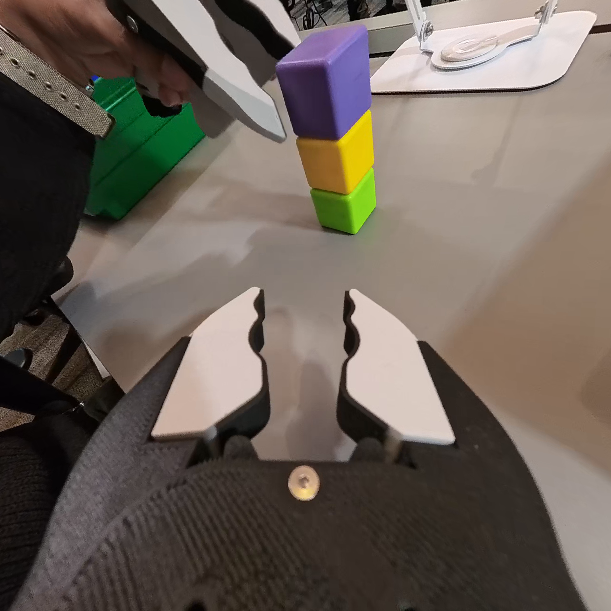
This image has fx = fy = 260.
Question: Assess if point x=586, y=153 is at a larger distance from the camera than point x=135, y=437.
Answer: yes

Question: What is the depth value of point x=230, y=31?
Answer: 182 millimeters

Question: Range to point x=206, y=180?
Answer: 371 millimeters

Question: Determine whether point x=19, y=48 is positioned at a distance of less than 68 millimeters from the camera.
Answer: no

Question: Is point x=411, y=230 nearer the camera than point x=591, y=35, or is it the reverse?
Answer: point x=411, y=230

